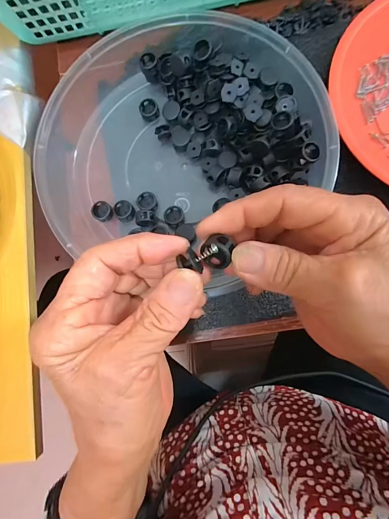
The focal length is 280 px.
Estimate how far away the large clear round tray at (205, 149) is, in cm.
24.6
